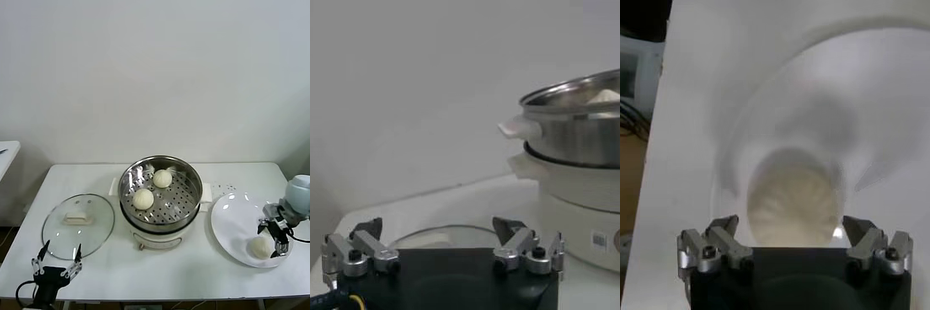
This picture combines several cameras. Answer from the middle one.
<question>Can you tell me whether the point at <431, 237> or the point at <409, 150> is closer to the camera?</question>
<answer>the point at <431, 237></answer>
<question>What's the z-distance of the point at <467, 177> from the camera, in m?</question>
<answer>0.754 metres</answer>
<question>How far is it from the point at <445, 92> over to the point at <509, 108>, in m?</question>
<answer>0.163 metres</answer>
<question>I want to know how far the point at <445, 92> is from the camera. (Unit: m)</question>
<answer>0.687 metres</answer>
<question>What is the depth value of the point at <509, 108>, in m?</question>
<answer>0.718 metres</answer>
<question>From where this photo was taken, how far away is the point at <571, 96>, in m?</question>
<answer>0.523 metres</answer>
